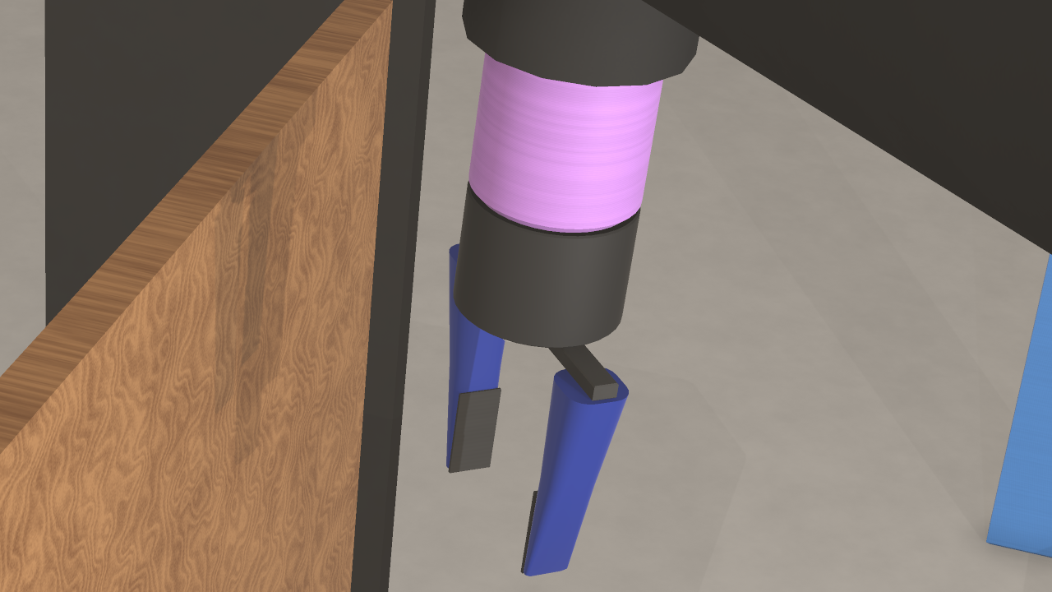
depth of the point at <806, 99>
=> 21.2 inches
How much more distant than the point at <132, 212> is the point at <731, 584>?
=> 13.5 inches
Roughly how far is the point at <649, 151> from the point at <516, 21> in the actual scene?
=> 3.0 inches
